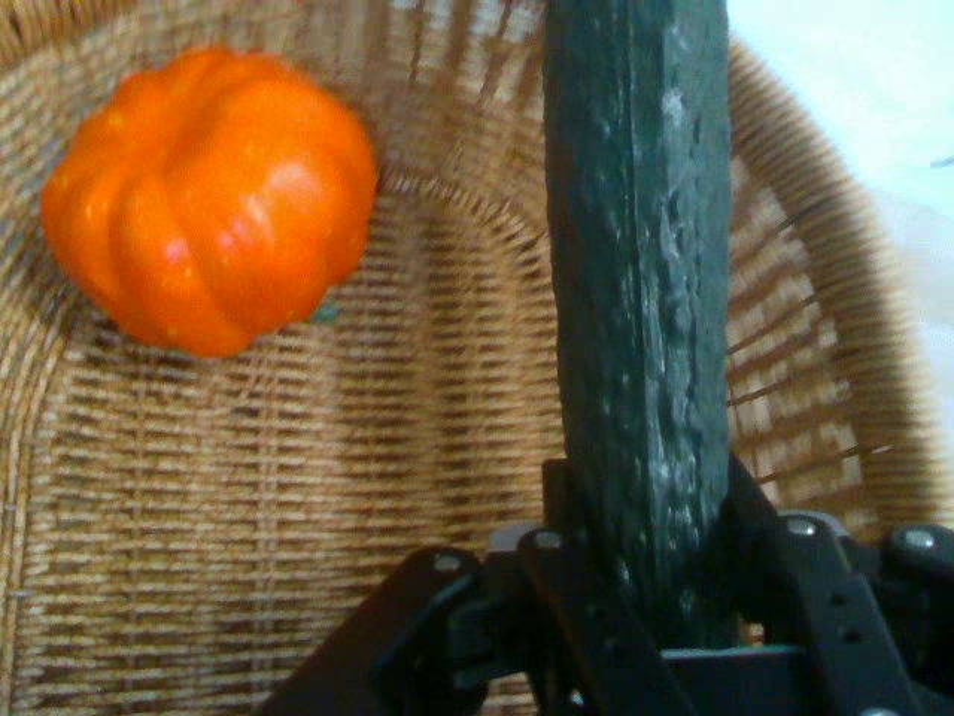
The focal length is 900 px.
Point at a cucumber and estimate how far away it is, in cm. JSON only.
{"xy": [641, 299], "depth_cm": 14.4}
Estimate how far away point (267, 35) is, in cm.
26.6
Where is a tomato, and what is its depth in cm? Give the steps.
Position in the image: (210, 200)
Edges: (112, 100), (319, 299)
Size in pixels = sqrt((319 - 112)^2 + (299 - 100)^2) = 287 px
Actual size: about 7.3 cm
Distance = focal length * actual size / size in pixels = 900 * 7.3 / 287 = 22.9 cm
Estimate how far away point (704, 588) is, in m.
0.146
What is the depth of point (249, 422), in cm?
25.6
